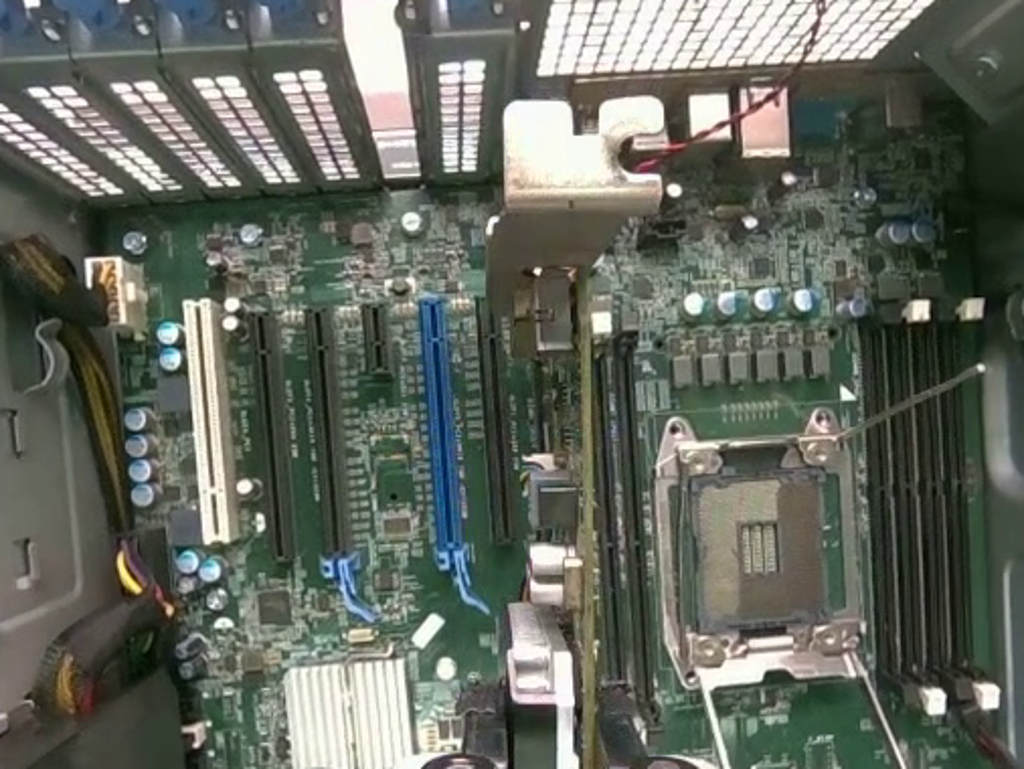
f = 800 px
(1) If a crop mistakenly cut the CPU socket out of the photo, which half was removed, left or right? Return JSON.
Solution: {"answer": "right"}
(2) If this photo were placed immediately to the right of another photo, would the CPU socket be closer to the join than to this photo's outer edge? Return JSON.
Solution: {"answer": "no"}
